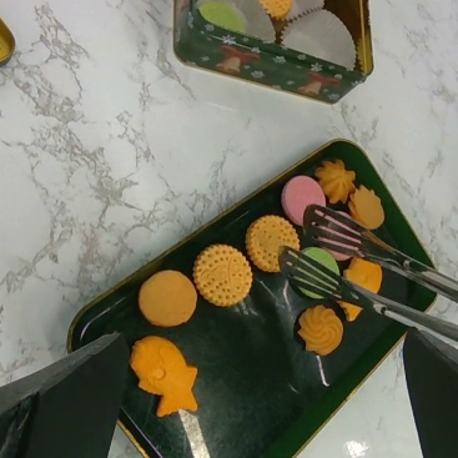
Q1. If you stood in front of the camera facing into its lens, which hand would be on the side of the swirl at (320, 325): left or right?
(a) right
(b) left
A1. (b)

Q2. To get the swirl centred in the shot as soon as possible, should the camera turn right or left?
(a) right
(b) left
A2. (a)

